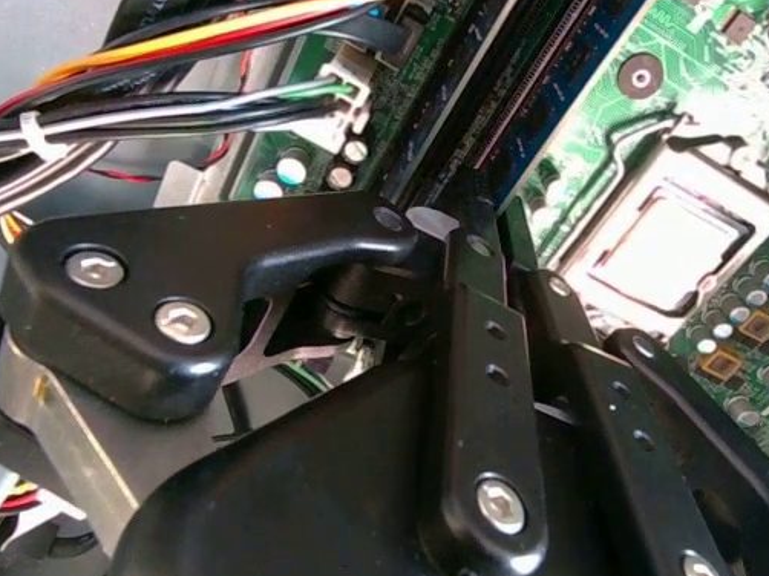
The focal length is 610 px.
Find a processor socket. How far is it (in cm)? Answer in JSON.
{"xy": [683, 224], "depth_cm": 17.4}
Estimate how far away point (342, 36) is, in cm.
11.3
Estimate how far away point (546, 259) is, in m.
0.185
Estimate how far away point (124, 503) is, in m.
0.063
